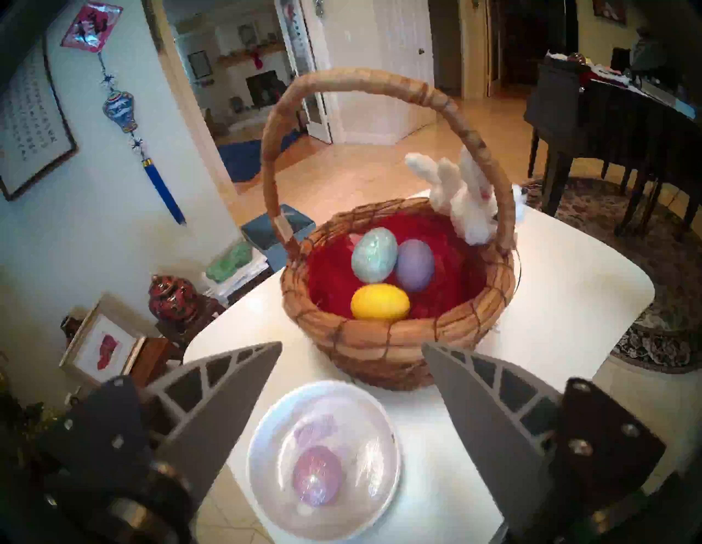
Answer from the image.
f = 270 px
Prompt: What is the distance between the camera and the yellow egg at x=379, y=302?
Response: 23.1 cm

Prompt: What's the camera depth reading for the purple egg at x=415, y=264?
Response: 24.6 cm

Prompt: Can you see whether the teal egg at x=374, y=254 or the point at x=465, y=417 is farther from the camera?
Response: The teal egg at x=374, y=254

